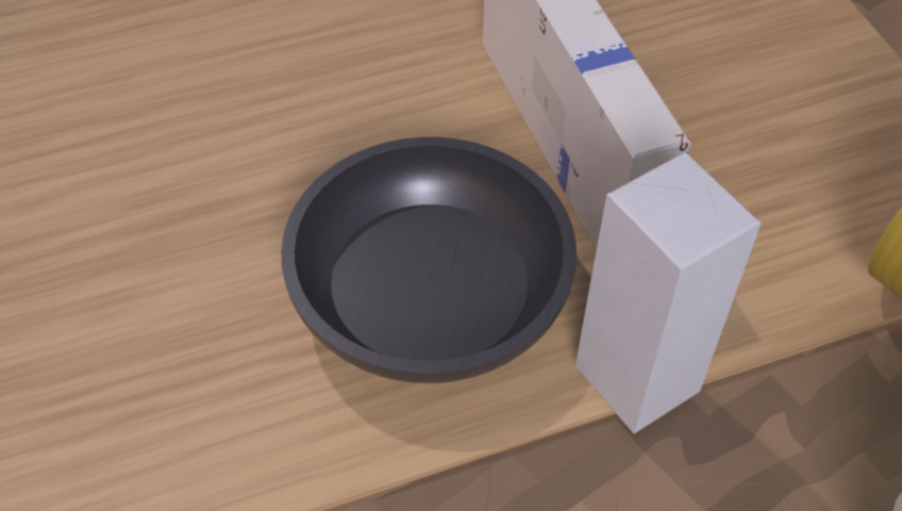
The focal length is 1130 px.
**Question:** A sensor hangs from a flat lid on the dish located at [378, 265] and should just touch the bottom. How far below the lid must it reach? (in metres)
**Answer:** 0.017

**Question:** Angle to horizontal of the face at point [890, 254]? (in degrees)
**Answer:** 87

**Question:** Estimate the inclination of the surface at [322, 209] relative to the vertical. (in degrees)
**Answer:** 19

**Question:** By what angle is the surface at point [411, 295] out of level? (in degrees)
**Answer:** 0

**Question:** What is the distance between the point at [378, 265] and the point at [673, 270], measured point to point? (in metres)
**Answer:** 0.117

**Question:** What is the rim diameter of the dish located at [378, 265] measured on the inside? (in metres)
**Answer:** 0.079

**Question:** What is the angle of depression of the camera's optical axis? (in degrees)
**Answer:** 53

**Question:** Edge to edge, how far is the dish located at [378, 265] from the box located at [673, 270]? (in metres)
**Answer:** 0.008

